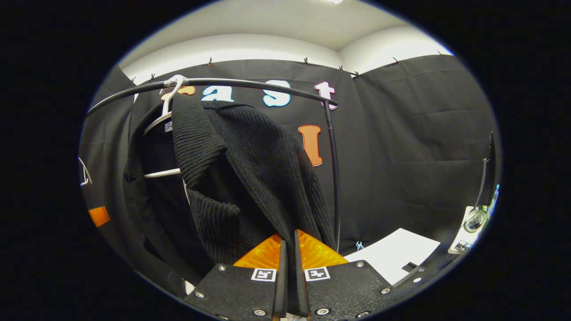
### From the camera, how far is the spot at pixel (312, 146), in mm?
1002

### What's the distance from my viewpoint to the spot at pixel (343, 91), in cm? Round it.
111

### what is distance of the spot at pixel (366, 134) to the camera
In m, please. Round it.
1.18

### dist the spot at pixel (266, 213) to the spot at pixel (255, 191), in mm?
25

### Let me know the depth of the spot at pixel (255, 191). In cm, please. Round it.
12

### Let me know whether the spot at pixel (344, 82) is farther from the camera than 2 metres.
No.

